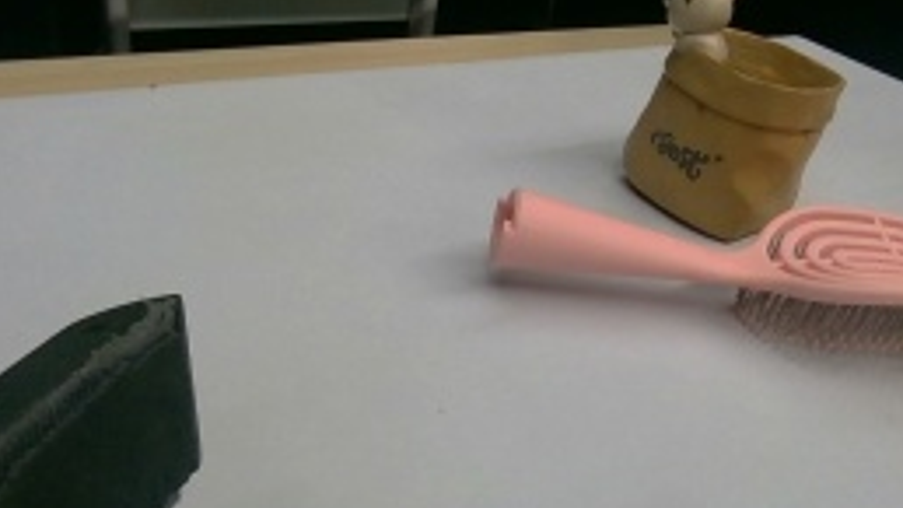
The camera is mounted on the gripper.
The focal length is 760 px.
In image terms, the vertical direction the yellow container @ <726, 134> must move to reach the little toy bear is up.
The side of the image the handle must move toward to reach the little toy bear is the right.
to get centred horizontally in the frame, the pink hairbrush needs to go left.
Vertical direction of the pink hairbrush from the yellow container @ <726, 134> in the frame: down
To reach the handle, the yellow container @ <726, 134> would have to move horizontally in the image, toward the left.
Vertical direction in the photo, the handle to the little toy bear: up.
